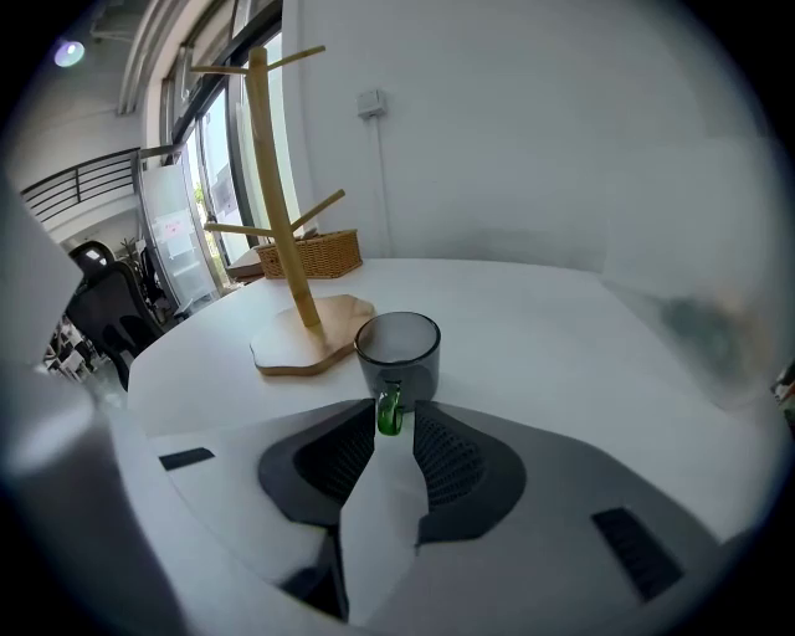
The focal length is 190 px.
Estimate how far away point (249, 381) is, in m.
0.158
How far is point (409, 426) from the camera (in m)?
0.116
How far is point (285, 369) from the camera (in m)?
0.160
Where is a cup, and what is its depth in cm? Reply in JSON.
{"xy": [401, 380], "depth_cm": 10.5}
